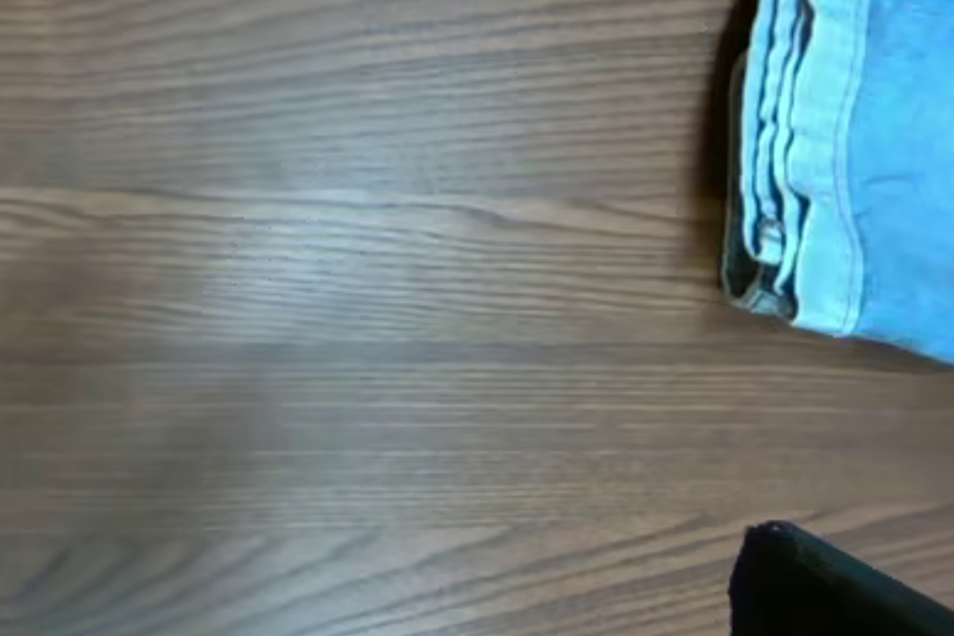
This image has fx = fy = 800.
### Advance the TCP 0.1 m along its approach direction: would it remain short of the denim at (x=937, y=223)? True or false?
true

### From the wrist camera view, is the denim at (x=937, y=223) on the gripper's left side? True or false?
false

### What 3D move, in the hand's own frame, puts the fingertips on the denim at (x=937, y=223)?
0.296 m to the right, then 0.088 m down, then 0.307 m forward

